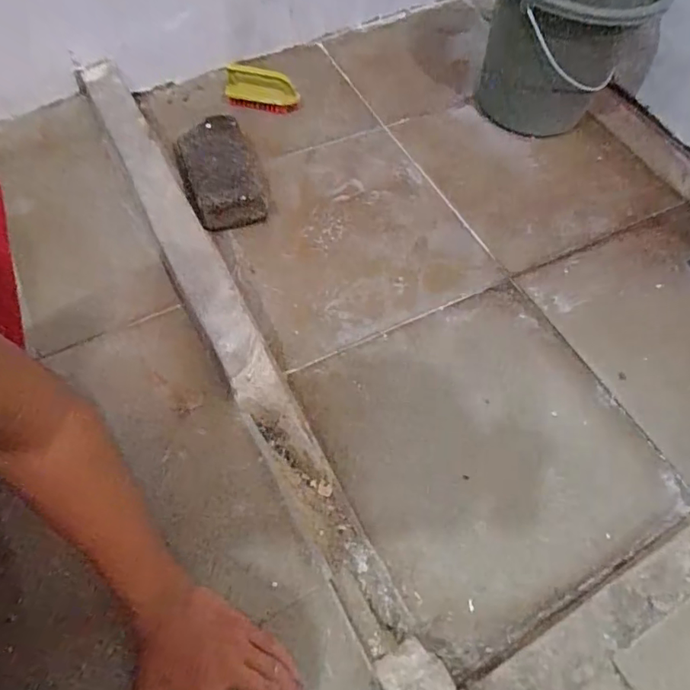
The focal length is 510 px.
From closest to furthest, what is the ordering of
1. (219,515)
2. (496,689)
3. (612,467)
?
(496,689), (219,515), (612,467)

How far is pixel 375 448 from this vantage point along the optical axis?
646 mm

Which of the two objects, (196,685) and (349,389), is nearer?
(196,685)

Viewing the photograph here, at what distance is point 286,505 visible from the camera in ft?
1.834

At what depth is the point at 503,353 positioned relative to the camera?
2.364 feet

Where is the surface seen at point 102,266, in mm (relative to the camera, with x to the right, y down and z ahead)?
(-342, -110, 716)

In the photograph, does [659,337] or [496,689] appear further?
[659,337]

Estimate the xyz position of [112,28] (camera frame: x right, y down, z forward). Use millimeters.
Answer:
(-415, -564, 905)

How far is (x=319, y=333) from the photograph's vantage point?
719mm

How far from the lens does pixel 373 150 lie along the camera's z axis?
913 mm

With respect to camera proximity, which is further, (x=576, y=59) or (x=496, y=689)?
(x=576, y=59)

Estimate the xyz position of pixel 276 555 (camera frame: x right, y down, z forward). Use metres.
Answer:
(-0.071, 0.220, 0.531)

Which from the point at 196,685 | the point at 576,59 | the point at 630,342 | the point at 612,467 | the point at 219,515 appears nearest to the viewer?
the point at 196,685

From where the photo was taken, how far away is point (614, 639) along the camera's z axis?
50.5cm

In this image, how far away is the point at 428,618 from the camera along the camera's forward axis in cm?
54.7

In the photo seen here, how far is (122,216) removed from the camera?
767 millimetres

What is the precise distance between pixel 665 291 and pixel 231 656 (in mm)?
778

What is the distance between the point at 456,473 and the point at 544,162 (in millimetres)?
596

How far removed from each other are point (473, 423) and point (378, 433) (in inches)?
4.98

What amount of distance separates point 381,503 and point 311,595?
13.9 cm

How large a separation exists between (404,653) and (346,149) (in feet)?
2.500

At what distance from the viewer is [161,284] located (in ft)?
2.288

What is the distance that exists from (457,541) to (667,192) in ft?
2.380
